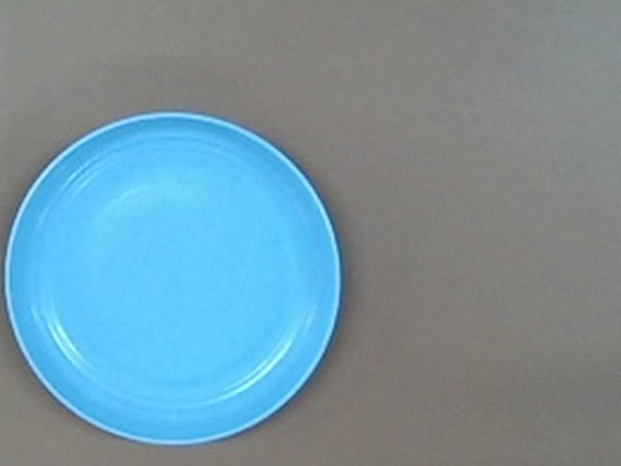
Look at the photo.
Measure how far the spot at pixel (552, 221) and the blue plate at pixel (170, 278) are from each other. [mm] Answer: 238
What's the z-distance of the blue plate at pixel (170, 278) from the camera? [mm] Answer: 562
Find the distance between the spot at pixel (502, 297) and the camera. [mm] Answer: 588
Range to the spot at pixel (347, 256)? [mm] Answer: 577
